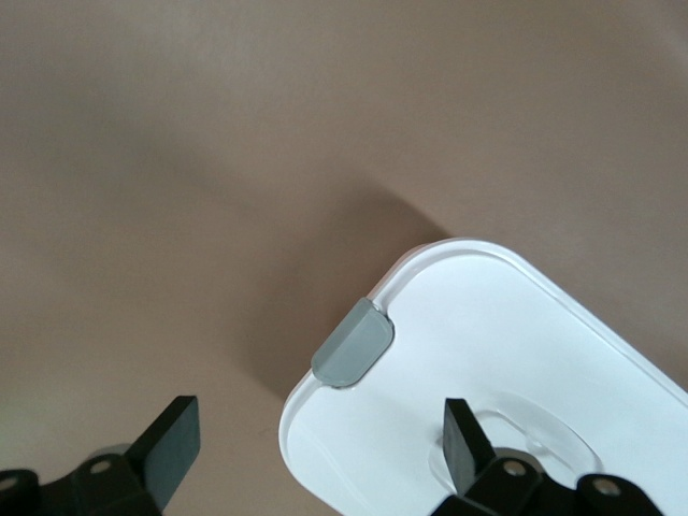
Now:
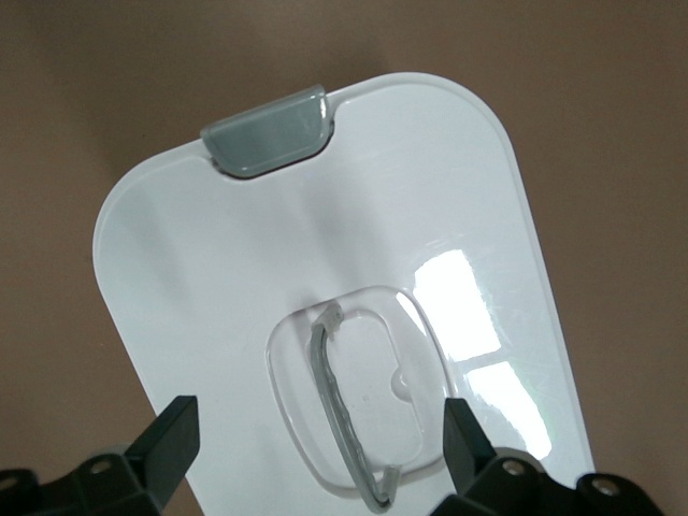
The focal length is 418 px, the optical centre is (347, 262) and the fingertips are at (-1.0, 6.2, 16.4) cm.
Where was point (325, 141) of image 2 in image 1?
[391, 332]
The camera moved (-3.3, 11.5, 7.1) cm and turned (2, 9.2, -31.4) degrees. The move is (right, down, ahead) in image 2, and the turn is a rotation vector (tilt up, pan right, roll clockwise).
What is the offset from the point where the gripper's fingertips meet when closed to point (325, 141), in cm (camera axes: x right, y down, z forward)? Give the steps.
Match in image 1: (391, 332)
Lens distortion: small
Corrected for the turn = (391, 332) rotated by (-2, -9.2, 31.4) degrees = (280, 341)
Parallax in y = 341 - 141 = 200 px
Pixels from centre = 341 - 262 = 79 px
Depth = (focal length * move down - pixels from centre * move ahead) / parallax = (418 * 11.5 - 79 * 7.1) / 200 = (4807 - 560.9) / 200 = 4246.1 / 200 = 21.2 cm
Right of the camera = (x - centre x) * depth / focal length = (325 - 347) * 21.2 / 418 = -1.1 cm
Down from the camera = (y - centre y) * depth / focal length = (141 - 262) * 21.2 / 418 = -6.1 cm
From the fingertips = (right, down, depth) - fingertips = (-1.1, -6.1, 21.2) - (-1.0, 6.2, 16.4) = (-0.1, -12.3, 4.8) cm
Between the fingers? no
